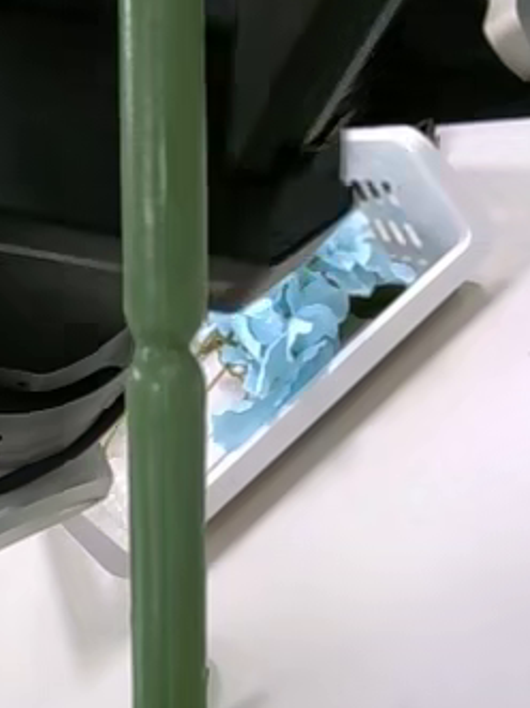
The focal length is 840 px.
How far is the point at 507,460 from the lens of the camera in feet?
1.57

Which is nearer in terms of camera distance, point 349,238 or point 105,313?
point 105,313

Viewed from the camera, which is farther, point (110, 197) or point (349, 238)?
point (349, 238)

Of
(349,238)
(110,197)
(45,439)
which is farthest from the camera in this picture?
(349,238)

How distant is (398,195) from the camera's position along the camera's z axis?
0.66m

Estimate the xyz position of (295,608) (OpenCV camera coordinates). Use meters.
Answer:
(0.018, 0.149, 0.490)

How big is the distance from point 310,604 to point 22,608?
1.078 feet

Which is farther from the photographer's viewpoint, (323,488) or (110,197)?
(323,488)

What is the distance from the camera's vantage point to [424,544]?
468 mm

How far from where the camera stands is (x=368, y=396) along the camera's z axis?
2.028 ft

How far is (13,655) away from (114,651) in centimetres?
13.4

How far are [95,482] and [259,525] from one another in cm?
28.9

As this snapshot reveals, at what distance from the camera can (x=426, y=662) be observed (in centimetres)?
40.6

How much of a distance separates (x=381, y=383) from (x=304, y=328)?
72 mm

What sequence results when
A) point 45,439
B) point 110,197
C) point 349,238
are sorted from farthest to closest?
point 349,238 → point 45,439 → point 110,197

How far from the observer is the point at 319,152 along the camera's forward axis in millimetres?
155

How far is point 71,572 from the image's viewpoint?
27.37 inches

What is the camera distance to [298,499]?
0.57 metres

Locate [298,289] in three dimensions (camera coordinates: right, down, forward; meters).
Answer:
(0.022, -0.046, 0.619)

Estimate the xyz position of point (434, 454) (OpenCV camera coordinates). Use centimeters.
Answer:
(10.1, 6.1, 52.1)

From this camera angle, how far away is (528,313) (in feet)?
1.88

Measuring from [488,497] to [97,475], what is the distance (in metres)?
0.24

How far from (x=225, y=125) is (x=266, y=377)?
43.7 centimetres
